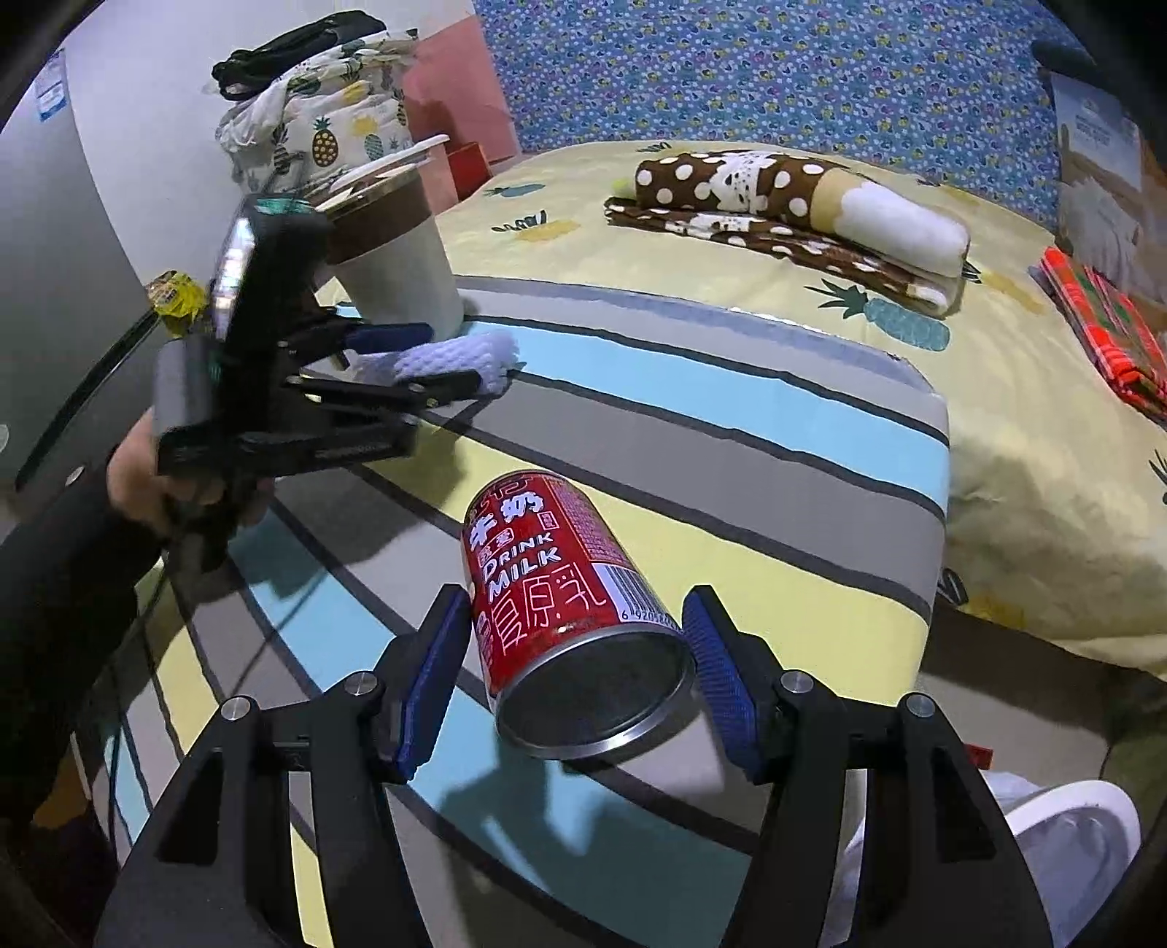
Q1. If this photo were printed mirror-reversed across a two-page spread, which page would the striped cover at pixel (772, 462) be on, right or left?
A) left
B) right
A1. A) left

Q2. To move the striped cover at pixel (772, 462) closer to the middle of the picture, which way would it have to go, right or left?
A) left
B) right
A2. A) left

